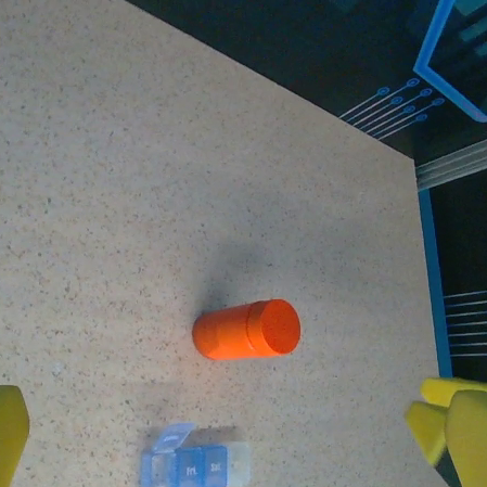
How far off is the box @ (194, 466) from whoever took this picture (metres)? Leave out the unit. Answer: 0.396
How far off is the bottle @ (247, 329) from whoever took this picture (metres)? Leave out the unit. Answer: 0.379
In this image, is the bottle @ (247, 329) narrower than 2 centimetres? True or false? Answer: False.
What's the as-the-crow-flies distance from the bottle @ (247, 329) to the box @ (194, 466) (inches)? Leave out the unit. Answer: 5.6
